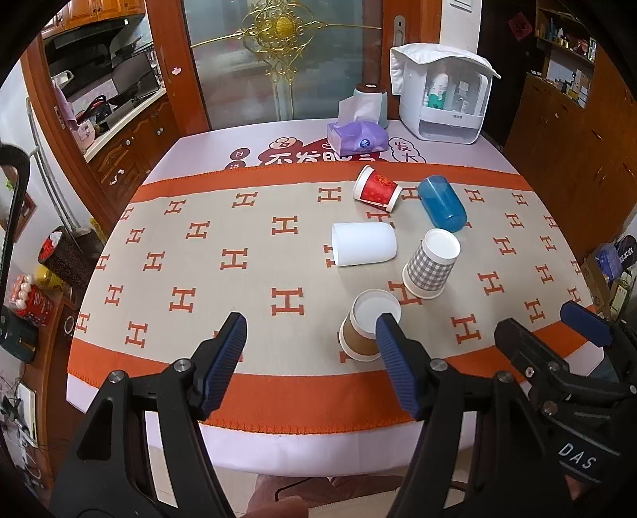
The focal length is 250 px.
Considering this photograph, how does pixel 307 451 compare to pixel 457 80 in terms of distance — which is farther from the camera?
pixel 457 80

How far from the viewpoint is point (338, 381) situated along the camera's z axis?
28.0 centimetres

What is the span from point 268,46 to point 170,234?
0.638 meters

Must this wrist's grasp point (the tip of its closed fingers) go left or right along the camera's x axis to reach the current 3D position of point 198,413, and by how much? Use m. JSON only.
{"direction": "left", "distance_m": 0.037}

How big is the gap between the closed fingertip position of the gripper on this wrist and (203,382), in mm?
72

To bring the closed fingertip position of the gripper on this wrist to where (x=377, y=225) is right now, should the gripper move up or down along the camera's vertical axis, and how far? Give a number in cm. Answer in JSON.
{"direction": "up", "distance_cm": 7.4}

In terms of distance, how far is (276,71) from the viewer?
641mm

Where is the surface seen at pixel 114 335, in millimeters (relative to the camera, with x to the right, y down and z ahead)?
(-354, 150, 311)

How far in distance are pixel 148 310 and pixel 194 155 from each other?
499 mm

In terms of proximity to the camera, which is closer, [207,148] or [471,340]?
[471,340]

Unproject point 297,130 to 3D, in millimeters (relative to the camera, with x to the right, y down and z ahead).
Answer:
(-47, -371, 691)

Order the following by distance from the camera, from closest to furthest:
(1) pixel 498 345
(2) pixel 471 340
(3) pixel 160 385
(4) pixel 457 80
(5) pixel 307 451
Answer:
(3) pixel 160 385 < (1) pixel 498 345 < (5) pixel 307 451 < (2) pixel 471 340 < (4) pixel 457 80

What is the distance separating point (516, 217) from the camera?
1.448 ft

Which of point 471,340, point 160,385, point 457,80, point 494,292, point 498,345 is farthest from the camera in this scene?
point 457,80

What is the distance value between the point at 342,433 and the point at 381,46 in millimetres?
957

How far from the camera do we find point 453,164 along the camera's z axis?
56.7 centimetres

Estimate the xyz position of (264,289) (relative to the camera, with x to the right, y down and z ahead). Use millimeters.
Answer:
(-74, 59, 366)

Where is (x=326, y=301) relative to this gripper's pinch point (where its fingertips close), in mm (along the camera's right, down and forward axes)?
(20, 37, 221)

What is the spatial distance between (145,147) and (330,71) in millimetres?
1525

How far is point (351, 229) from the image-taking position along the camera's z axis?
355mm

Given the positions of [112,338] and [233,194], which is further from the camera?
[233,194]

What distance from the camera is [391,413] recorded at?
0.813 ft

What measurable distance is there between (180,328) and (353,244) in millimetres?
293

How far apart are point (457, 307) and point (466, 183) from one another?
1.172 ft

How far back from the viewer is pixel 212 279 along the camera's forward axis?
380 mm

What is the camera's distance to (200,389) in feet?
0.220

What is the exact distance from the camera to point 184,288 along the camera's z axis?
37.0 cm
